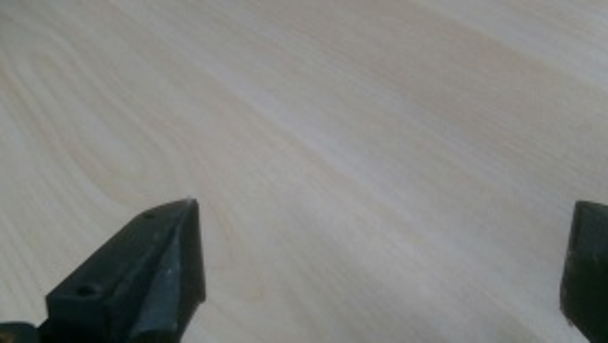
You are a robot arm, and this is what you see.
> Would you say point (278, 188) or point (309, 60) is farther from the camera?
point (309, 60)
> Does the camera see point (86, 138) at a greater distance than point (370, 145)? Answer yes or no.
Yes
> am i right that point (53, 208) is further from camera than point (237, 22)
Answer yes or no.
No
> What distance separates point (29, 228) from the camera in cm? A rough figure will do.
18
